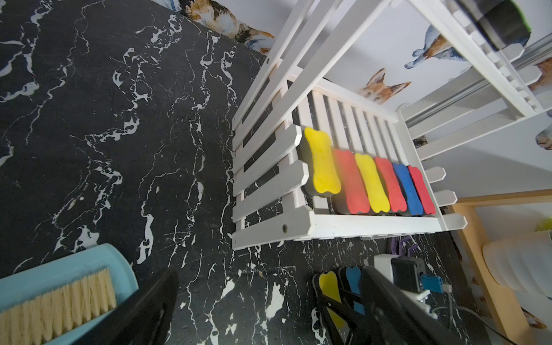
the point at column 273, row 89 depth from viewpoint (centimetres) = 22.0
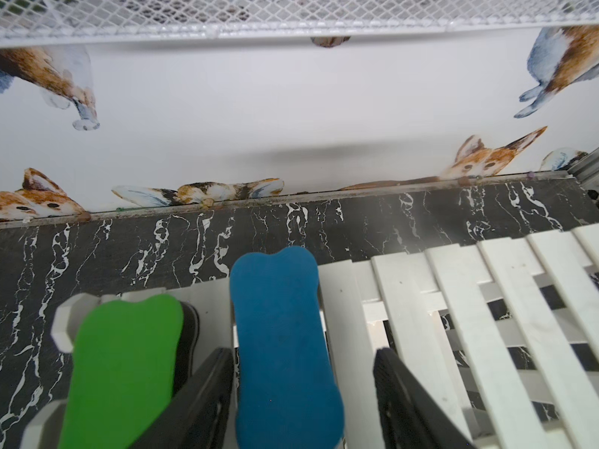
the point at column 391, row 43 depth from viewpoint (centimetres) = 26.9
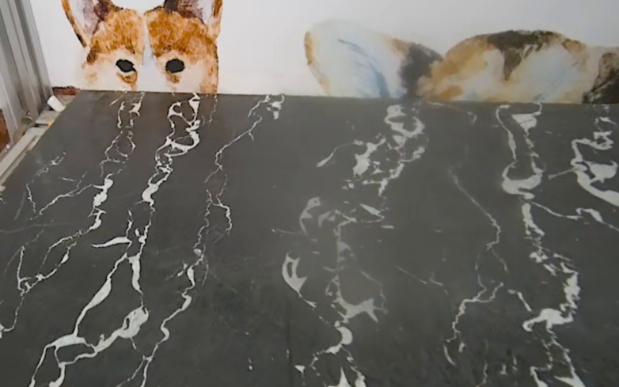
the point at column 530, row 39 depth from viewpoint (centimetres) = 44.9
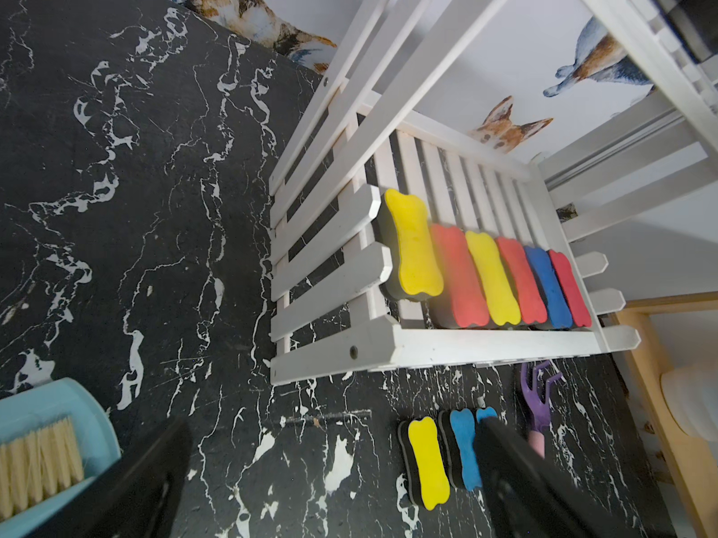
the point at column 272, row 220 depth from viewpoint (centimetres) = 31.4
